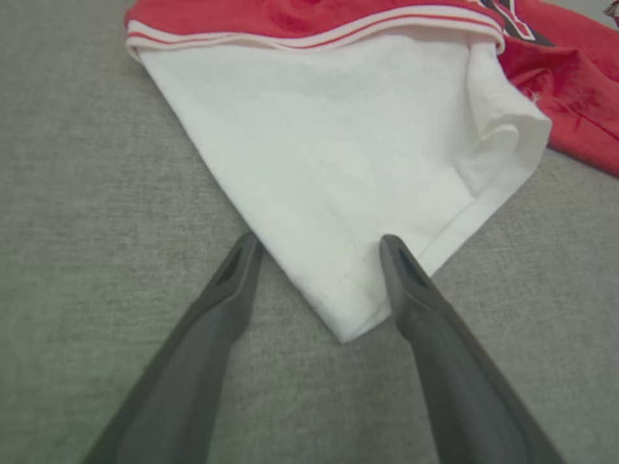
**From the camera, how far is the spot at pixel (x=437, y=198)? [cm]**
11.7

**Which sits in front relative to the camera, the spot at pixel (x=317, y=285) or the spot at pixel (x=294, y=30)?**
spot at pixel (x=317, y=285)

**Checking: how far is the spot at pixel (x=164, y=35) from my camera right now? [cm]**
12.7

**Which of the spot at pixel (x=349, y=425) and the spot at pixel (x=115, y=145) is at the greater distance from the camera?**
spot at pixel (x=115, y=145)

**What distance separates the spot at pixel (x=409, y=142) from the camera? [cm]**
12.6

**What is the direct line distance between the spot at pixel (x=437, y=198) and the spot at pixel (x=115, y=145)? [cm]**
11.4

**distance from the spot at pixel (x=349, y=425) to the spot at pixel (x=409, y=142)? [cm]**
10.2

